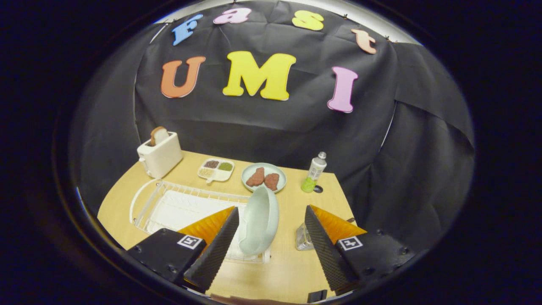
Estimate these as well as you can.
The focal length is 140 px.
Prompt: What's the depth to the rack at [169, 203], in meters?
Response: Roughly 0.356 meters

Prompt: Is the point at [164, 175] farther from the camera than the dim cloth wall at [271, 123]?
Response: No

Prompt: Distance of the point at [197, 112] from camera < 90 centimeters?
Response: Yes

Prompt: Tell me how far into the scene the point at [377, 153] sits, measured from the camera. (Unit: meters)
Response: Roughly 0.760 meters

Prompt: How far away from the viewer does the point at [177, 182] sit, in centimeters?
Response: Roughly 47.3 centimeters

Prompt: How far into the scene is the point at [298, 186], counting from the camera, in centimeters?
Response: Roughly 61.1 centimeters

